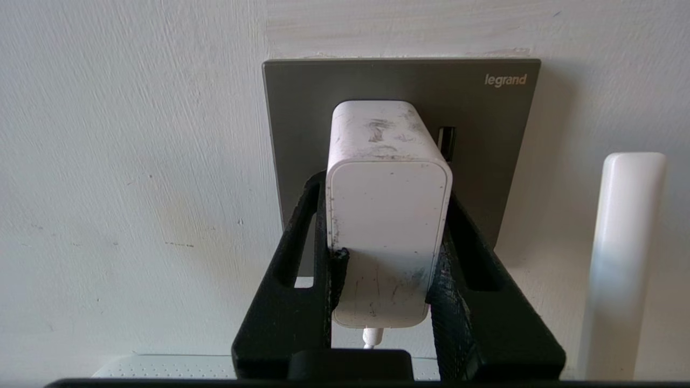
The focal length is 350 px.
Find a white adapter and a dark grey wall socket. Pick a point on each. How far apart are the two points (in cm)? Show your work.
White adapter: at (389, 177), depth ≈ 8.7 cm
Dark grey wall socket: at (470, 95), depth ≈ 11.9 cm
Difference across the image ≈ 4.4 cm
Depth difference = 11.9 - 8.7 = 3.2 cm
Straight-line distance = sqrt(difference across the image^2 + depth difference^2) = sqrt(4.4^2 + 3.2^2) = 5.4 cm
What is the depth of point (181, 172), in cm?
14.8
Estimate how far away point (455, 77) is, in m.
0.117
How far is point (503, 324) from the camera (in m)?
0.070
